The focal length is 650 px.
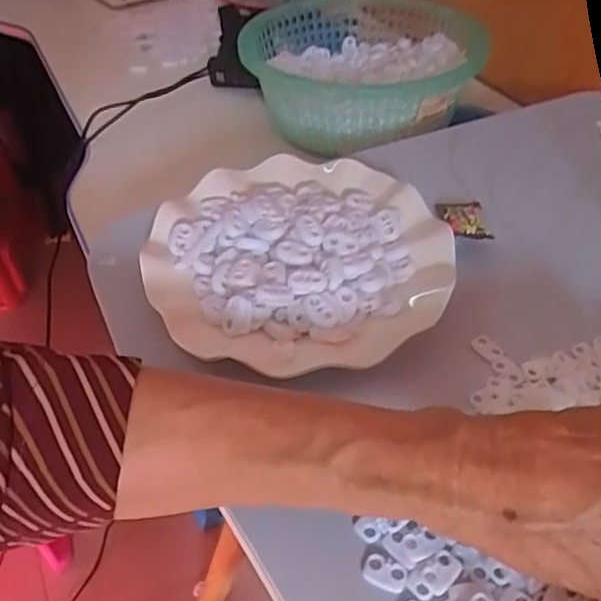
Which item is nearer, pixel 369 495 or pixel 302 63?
pixel 369 495

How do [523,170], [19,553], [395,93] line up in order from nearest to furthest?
[523,170] < [395,93] < [19,553]

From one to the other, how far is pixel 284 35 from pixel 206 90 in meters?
0.123

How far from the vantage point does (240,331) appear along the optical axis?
347 mm

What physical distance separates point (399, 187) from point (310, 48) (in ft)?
1.107

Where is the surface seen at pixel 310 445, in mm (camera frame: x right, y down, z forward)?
(4, 55, 247)

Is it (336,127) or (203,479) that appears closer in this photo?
(203,479)

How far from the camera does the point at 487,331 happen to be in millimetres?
367

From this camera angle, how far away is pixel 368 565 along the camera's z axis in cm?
27.8

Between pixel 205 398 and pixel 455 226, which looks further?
pixel 455 226

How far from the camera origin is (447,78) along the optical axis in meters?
0.552

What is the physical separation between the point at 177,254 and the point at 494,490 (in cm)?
23.0

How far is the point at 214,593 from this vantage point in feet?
2.792

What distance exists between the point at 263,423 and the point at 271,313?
4.11 inches

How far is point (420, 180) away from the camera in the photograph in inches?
18.52

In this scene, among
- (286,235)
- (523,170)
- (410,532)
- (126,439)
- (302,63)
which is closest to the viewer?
(126,439)

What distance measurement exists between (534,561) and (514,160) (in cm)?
34.1

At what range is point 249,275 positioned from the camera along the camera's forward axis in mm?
367

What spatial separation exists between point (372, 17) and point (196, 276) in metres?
0.448

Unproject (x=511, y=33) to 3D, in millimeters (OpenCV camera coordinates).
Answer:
(284, -360, 864)

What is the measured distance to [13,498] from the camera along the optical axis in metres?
0.262

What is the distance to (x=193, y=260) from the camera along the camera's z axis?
381 millimetres

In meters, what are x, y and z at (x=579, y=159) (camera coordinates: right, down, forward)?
(0.216, -0.109, 0.496)
